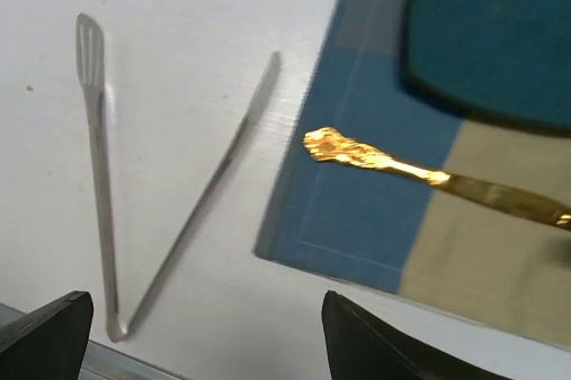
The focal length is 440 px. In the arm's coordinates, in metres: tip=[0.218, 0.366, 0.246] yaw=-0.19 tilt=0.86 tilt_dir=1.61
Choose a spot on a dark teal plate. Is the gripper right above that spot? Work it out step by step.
Dark teal plate: pixel (500, 47)
Where the gripper would land: (284, 262)
Offset right in the image ≈ 0.148 m
Offset up in the image ≈ 0.154 m
Image right, in the arm's axes = (cos(yaw), sin(yaw)) = (cos(-0.19), sin(-0.19)) = (0.982, -0.189)
Image up, in the arm's axes = (-sin(yaw), cos(yaw)) = (0.189, 0.982)
Move = offset right * image right + offset up * image up = 0.148 * (0.982, -0.189) + 0.154 * (0.189, 0.982) = (0.174, 0.123) m
Goal = tip + move = (0.218, 0.366) + (0.174, 0.123) = (0.392, 0.489) m
Distance to move = sqrt(0.174^2 + 0.123^2) = 0.213 m
Lined up (within 0.02 m)? 0.213 >= 0.02, so no
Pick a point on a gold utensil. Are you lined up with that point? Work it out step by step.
Gold utensil: pixel (427, 177)
Where the gripper would land: (284, 262)
Offset right in the image ≈ 0.107 m
Offset up in the image ≈ 0.068 m
Image right, in the arm's axes = (cos(yaw), sin(yaw)) = (cos(-0.19), sin(-0.19)) = (0.982, -0.189)
Image up, in the arm's axes = (-sin(yaw), cos(yaw)) = (0.189, 0.982)
Move = offset right * image right + offset up * image up = 0.107 * (0.982, -0.189) + 0.068 * (0.189, 0.982) = (0.118, 0.047) m
Goal = tip + move = (0.218, 0.366) + (0.118, 0.047) = (0.336, 0.413) m
Distance to move = sqrt(0.118^2 + 0.047^2) = 0.127 m
Lined up (within 0.02 m)? 0.127 >= 0.02, so no
